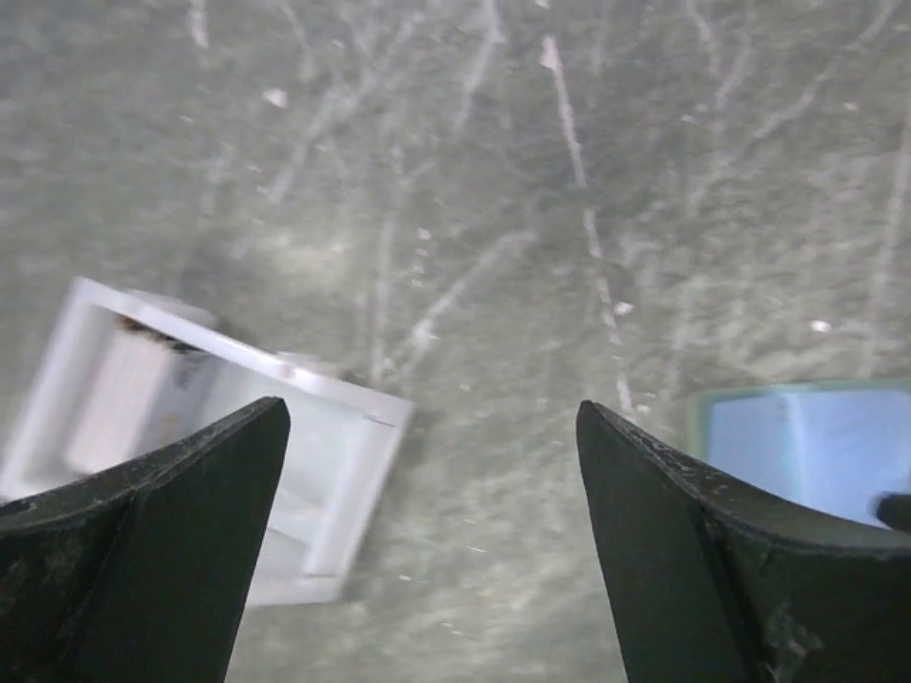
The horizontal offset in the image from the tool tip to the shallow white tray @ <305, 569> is 0.08m to the left.
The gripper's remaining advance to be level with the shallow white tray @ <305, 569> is 0.02m.
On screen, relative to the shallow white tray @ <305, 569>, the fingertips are higher.
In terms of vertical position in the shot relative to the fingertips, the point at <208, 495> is further down.
